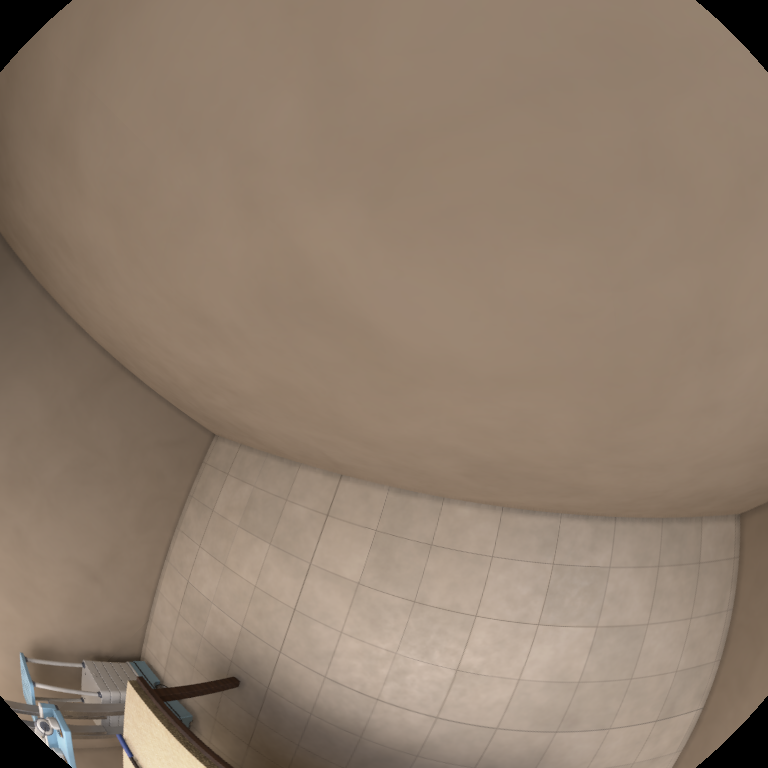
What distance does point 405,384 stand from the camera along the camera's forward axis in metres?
0.566

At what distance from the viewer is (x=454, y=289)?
13.36 inches

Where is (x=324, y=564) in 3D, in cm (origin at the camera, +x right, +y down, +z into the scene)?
(-31.7, 96.0, 136.5)

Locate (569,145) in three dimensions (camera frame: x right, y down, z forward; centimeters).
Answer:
(15.2, -19.6, 15.4)

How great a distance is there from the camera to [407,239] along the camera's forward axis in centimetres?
29.8

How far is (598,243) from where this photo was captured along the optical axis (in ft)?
0.715

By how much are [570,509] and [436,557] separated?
663mm

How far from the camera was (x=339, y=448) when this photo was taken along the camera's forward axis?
1.135 m

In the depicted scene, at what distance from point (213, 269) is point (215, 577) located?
6.445 ft

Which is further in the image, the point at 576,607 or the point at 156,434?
the point at 156,434

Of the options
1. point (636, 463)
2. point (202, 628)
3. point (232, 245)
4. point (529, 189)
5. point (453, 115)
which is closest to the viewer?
point (453, 115)

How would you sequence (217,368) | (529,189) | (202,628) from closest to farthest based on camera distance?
(529,189) < (217,368) < (202,628)

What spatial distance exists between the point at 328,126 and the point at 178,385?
1.398m

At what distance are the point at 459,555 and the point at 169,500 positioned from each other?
6.682ft

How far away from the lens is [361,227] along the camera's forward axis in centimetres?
30.0

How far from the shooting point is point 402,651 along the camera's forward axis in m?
1.002

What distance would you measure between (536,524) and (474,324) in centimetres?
124.7

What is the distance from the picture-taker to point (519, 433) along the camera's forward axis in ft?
1.966

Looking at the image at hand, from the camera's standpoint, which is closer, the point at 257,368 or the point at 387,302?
the point at 387,302

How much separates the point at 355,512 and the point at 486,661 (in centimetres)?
103.9

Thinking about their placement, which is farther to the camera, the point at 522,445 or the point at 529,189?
the point at 522,445

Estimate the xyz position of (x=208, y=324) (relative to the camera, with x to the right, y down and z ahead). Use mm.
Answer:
(-404, -137, 595)

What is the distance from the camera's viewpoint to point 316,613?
3.968 feet
